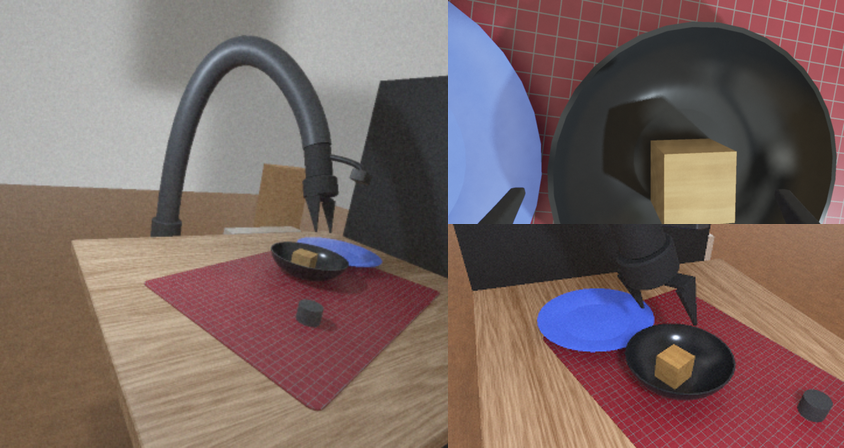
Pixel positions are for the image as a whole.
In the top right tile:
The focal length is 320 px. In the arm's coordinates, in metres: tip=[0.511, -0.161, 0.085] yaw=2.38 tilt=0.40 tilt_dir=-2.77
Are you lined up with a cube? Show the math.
Cube: at (693, 181)
Going straight down, the gripper lands at: (625, 146)
Gap right in the image ≈ 0.035 m
Gap up in the image ≈ -0.012 m
Image right, in the arm's axes = (cos(yaw), sin(yaw)) = (cos(2.38), sin(2.38)) = (-0.724, 0.690)
Image up, in the arm's axes = (-sin(yaw), cos(yaw)) = (-0.690, -0.724)
Move = gap right × image right + gap up × image up = 0.035 × (-0.724, 0.690) + (-0.012) × (-0.690, -0.724) = (-0.017, 0.033) m
New position = tip + move = (0.511, -0.161) + (-0.017, 0.033) = (0.494, -0.128) m
Length of the move = √((-0.017)² + 0.033²) = 0.037 m
Lined up (within 0.02 m)? 0.037 ≥ 0.02, so no
